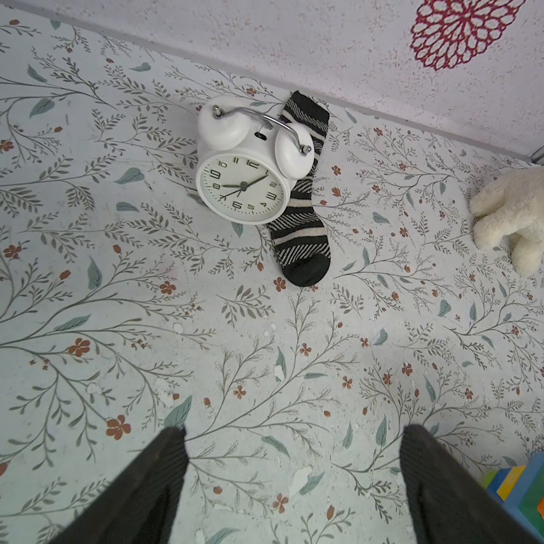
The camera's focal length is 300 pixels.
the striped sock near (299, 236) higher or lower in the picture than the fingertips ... higher
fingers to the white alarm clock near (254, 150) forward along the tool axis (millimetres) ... 241
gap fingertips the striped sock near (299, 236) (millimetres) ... 309
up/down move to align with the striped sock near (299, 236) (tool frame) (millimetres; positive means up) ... -53
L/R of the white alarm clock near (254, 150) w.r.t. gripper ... left
